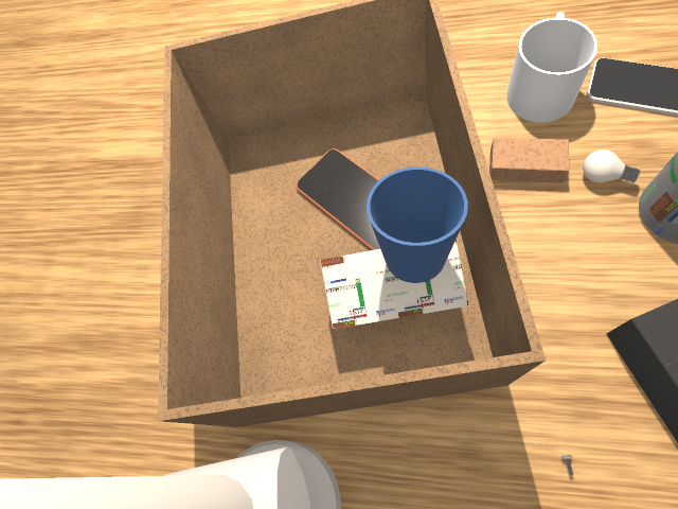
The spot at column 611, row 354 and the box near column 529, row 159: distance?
234 mm
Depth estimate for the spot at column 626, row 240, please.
531 mm
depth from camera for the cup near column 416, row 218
462 mm
